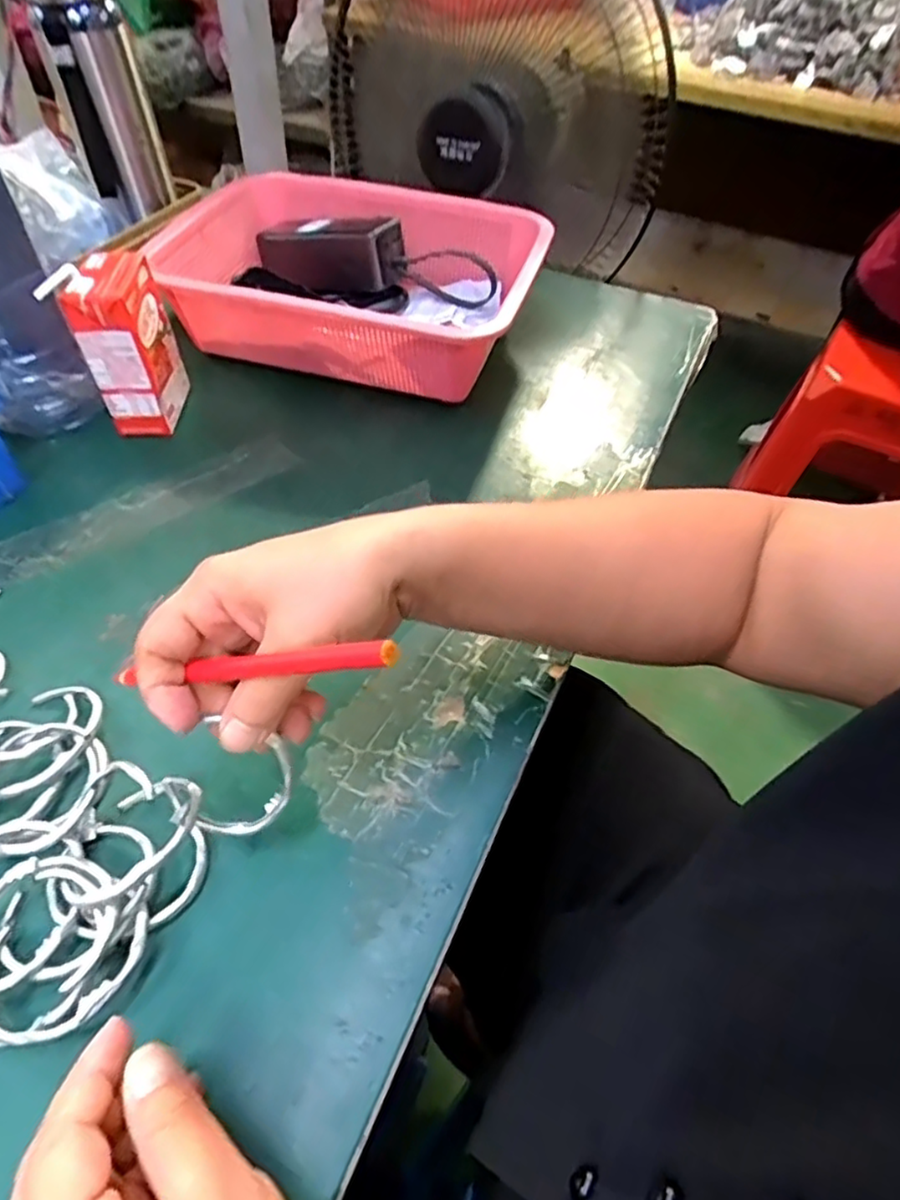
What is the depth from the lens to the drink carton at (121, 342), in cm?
48.1
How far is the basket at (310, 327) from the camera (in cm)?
57.4
